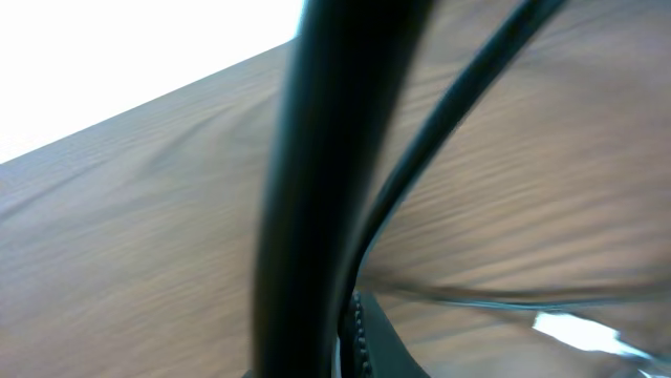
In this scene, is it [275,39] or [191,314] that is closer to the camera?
[191,314]

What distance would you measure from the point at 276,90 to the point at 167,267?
0.192 meters

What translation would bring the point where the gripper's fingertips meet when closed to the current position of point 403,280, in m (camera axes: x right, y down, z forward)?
(0.045, 0.028, 0.136)

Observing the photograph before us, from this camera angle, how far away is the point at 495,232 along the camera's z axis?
0.766ft

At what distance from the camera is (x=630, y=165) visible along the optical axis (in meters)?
0.235

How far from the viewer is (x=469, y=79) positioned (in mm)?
299

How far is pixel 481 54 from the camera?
310mm

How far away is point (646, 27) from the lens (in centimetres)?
28.6

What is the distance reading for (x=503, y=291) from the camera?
0.705ft

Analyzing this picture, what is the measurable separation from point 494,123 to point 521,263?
0.114 m

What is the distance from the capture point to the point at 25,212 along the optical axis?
0.337m

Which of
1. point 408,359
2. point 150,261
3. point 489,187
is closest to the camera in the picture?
point 408,359

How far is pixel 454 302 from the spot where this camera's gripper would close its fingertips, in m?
0.149

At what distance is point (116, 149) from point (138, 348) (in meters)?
0.207

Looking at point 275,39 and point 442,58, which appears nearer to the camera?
point 442,58

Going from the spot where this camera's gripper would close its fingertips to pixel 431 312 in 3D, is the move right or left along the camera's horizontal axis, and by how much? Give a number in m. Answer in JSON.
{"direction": "right", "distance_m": 0.061}

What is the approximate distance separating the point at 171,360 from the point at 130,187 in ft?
0.558

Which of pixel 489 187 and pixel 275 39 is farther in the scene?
pixel 275 39

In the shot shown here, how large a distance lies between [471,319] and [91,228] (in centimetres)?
32.8

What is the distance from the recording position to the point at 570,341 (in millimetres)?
195

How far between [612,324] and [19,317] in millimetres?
434

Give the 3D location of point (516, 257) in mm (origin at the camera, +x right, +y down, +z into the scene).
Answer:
(117, 45, 223)

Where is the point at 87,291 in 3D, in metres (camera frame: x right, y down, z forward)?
(-0.208, 0.085, 0.279)

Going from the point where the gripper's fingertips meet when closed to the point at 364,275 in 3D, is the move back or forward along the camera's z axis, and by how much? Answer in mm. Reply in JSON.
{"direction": "forward", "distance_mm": 142}

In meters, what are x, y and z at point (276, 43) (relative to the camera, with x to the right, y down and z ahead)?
(-0.069, -0.162, 0.377)

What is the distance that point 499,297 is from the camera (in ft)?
0.702

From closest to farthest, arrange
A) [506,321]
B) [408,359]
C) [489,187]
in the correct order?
[408,359] → [506,321] → [489,187]
